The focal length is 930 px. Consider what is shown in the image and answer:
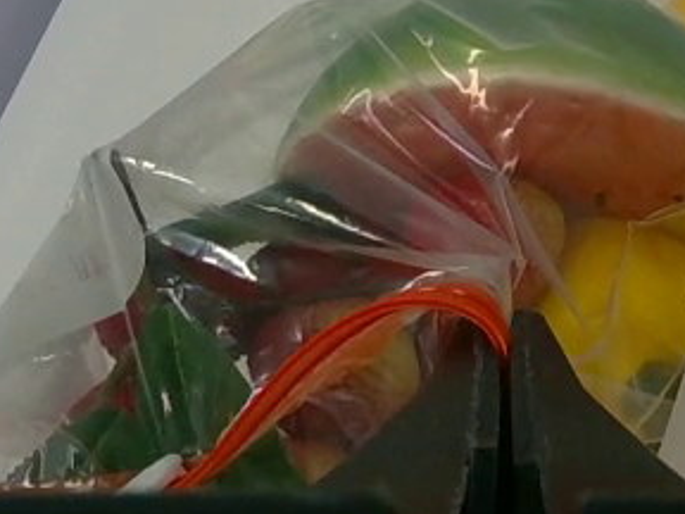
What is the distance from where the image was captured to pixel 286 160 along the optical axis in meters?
0.183

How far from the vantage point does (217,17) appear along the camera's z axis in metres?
0.532

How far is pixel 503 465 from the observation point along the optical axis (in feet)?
0.303

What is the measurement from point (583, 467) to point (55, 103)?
1.920 ft

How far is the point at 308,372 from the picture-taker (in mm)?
166

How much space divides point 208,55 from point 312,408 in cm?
38.5

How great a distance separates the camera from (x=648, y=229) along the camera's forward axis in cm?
20.0

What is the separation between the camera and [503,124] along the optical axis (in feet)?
0.594

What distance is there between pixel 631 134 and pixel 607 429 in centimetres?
10.5

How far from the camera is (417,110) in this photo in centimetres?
18.1

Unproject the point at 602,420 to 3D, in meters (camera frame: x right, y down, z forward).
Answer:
(0.027, 0.017, 0.096)

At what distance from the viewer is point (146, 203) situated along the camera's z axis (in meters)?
0.190

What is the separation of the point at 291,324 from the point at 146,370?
31 mm

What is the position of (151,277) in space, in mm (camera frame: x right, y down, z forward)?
(-36, 4, 188)

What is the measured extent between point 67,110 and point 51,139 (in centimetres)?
2.0

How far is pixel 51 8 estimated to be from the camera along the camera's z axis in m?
0.718

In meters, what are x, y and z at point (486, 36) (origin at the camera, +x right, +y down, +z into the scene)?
(0.029, -0.044, 0.185)

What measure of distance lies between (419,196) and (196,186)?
4.5cm
